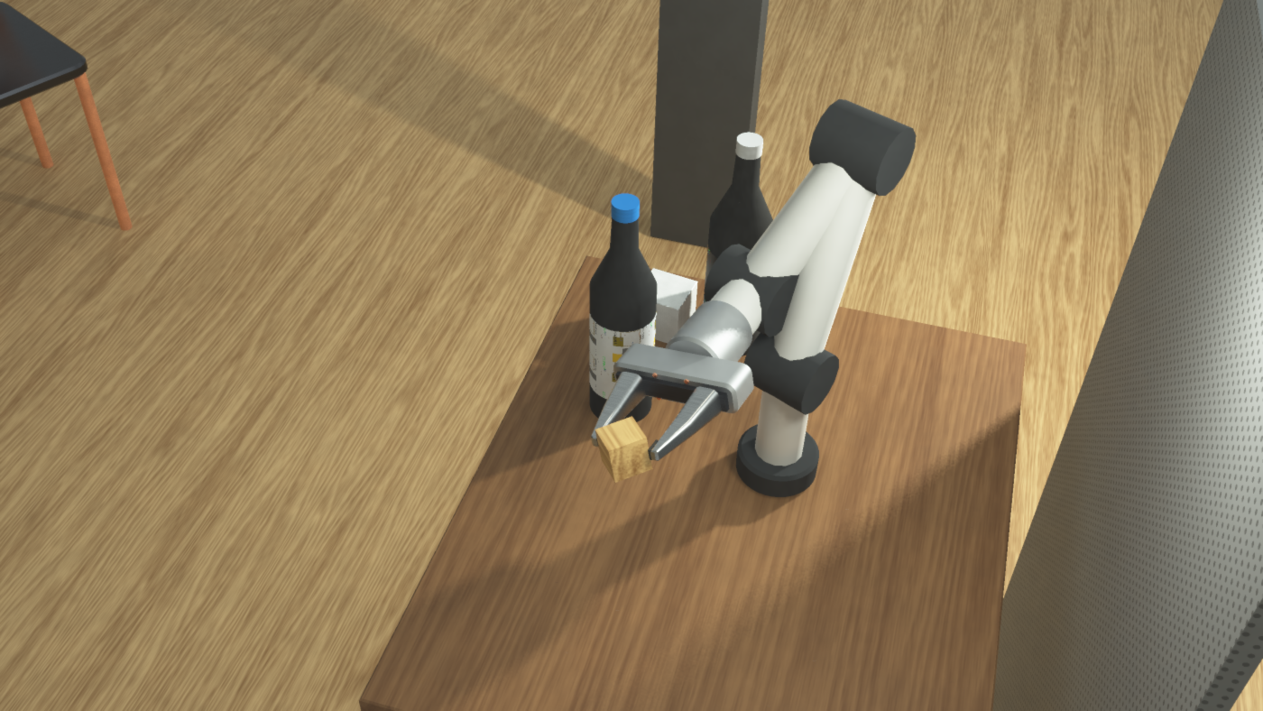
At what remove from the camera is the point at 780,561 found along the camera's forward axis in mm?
1379

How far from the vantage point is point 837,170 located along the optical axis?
123.4 centimetres

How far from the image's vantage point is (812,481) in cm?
145.5

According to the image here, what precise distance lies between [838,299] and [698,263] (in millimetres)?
1793

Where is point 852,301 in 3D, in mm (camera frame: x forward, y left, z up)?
(3002, -522, 127)

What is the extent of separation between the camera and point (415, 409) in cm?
271.1

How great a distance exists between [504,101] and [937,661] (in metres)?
2.63

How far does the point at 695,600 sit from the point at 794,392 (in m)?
0.24

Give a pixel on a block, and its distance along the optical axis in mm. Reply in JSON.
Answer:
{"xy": [623, 449], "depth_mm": 1116}

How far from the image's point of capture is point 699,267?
3.08 metres

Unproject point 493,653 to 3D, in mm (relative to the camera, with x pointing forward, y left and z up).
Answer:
(1286, 140, -301)

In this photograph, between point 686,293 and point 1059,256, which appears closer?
point 686,293

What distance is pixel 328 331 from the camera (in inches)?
113.55

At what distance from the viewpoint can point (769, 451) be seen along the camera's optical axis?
1424mm

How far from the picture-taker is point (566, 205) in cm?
325.6

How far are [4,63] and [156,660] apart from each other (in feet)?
4.69

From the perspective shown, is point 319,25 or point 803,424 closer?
point 803,424

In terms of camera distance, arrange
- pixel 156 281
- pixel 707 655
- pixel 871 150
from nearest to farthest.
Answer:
pixel 871 150 → pixel 707 655 → pixel 156 281
